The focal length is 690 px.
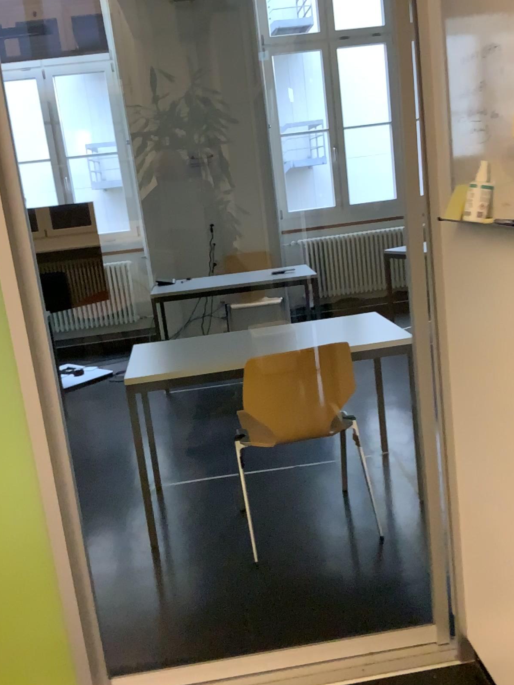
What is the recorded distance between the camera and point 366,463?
339cm

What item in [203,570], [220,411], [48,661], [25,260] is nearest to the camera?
[25,260]

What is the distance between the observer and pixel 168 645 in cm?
223

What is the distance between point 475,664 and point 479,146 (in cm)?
143

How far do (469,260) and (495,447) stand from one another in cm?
44

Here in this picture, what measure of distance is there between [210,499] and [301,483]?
43cm

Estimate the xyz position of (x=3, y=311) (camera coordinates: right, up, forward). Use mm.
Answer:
(-632, 77, 1730)

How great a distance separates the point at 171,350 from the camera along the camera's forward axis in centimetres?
299

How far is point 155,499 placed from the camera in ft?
10.7

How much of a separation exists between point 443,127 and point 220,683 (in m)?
1.65

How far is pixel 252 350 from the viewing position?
2918mm

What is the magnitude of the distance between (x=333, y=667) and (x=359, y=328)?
134 centimetres

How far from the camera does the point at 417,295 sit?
1904 millimetres

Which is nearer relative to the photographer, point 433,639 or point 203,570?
point 433,639

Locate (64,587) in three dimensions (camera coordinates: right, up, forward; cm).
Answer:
(-52, -66, 190)

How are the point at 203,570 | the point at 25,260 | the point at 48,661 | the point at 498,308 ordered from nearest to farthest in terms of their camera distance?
the point at 498,308 < the point at 25,260 < the point at 48,661 < the point at 203,570

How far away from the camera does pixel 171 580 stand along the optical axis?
2.62 m

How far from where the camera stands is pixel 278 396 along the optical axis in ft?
8.45

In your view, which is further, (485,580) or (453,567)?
(453,567)

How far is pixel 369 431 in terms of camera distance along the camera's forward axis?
3580mm

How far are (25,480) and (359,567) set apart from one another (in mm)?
1300

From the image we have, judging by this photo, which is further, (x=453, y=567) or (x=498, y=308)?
(x=453, y=567)

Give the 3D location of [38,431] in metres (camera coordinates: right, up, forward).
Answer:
(-0.56, -0.23, 1.79)
